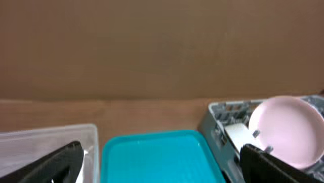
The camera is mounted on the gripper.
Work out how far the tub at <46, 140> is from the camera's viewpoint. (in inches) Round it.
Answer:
15 in
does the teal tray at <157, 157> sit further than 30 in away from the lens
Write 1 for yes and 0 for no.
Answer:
0
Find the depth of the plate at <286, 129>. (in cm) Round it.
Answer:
44 cm
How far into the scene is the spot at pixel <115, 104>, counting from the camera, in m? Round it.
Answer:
0.60 m
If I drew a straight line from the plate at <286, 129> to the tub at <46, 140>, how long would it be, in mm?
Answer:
611 mm
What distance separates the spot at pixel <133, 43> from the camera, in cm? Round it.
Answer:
50 cm
